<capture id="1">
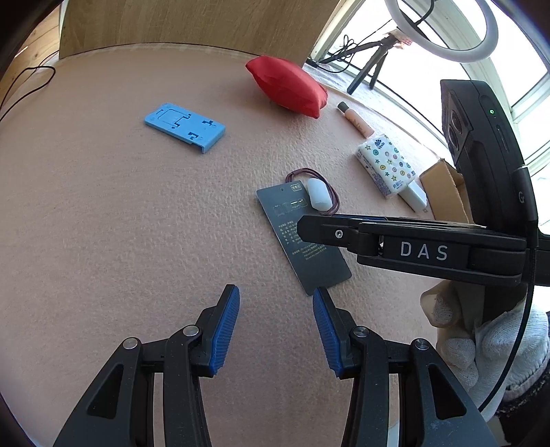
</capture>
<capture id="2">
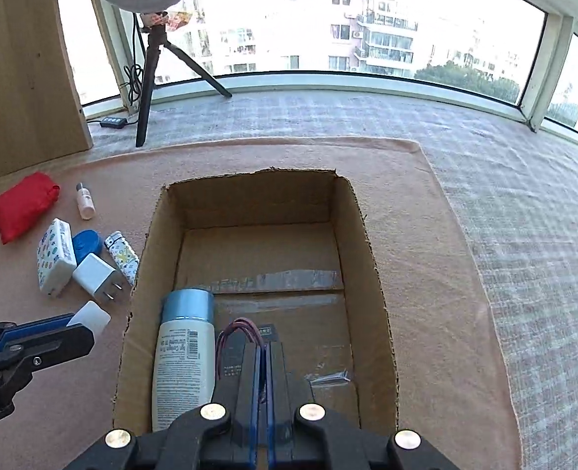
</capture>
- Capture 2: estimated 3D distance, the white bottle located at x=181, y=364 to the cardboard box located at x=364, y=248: 15.7cm
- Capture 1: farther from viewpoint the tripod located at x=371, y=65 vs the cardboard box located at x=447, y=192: The tripod
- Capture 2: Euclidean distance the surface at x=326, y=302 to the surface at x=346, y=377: 6.6cm
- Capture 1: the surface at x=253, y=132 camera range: 19.5cm
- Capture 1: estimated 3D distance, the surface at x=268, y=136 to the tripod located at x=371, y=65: 34.9cm
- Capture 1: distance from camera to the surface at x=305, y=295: 15.3cm
